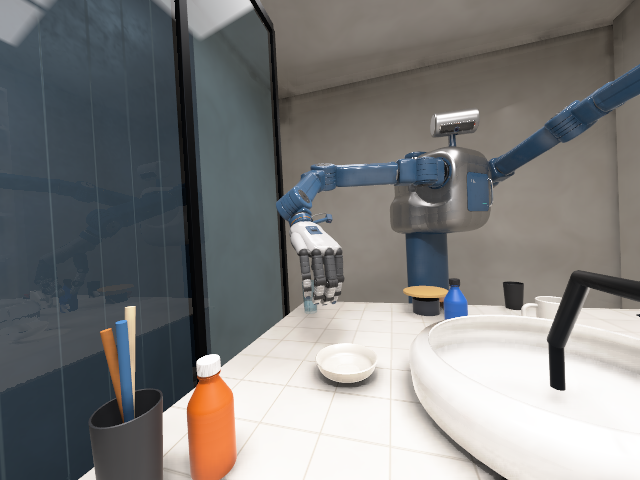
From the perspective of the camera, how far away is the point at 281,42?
6.732 ft

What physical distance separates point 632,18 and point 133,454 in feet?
11.53

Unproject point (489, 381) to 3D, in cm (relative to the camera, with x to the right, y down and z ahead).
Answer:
(30.8, 25.7, 45.1)

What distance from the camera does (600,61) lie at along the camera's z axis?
2.07 meters

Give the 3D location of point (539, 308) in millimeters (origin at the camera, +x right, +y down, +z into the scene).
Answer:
(586, 183, 662)

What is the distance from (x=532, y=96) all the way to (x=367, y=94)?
147.0cm

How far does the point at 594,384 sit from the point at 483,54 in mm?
2915

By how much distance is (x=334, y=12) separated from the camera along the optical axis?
180.1cm

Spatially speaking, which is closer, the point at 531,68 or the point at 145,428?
the point at 145,428

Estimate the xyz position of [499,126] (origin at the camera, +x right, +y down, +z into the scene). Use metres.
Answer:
(1.653, -1.045, 2.283)

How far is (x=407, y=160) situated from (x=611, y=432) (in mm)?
1012

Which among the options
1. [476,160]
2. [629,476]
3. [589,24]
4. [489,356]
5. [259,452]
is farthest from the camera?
[589,24]

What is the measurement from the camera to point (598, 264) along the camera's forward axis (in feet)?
6.93

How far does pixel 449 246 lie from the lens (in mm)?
2428

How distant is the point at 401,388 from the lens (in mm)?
463

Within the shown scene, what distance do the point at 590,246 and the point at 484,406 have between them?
280.0cm

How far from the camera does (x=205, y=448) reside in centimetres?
29.5

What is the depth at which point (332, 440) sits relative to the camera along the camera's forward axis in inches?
13.91

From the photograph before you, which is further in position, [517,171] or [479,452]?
[517,171]

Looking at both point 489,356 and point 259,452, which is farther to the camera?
point 489,356

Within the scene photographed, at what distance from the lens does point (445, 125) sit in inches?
47.44

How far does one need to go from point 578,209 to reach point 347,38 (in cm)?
244.6

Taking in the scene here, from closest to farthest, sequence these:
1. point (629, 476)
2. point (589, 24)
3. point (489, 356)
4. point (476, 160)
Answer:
point (629, 476), point (489, 356), point (476, 160), point (589, 24)
